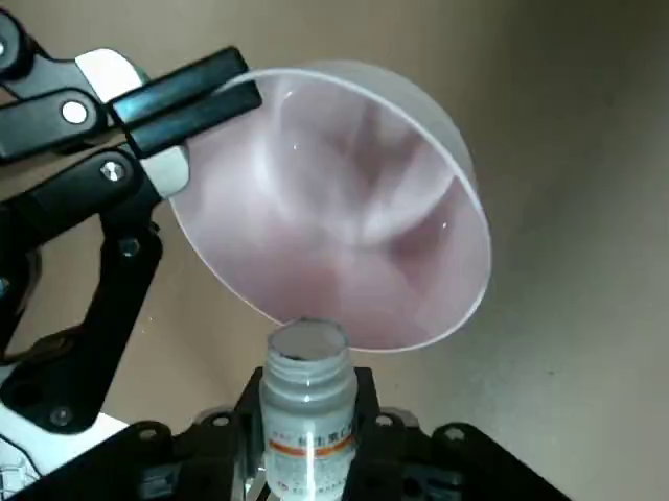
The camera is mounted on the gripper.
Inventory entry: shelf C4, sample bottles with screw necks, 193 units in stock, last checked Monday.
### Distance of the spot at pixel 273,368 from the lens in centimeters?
12.4 centimeters or so.

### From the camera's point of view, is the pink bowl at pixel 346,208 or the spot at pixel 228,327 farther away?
My answer is the spot at pixel 228,327.

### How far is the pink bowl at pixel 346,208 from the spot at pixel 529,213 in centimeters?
Best guess: 18.0 centimeters.

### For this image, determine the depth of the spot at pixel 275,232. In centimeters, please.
I'd estimate 19.9 centimeters.

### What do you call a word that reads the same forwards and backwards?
A palindrome

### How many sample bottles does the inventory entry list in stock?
The entry lists 193 units in stock.

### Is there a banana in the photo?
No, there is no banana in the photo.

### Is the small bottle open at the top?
Yes, the bottle has no cap on it.

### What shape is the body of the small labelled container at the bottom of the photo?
It is roughly cylindrical, with a narrower neck at the top.

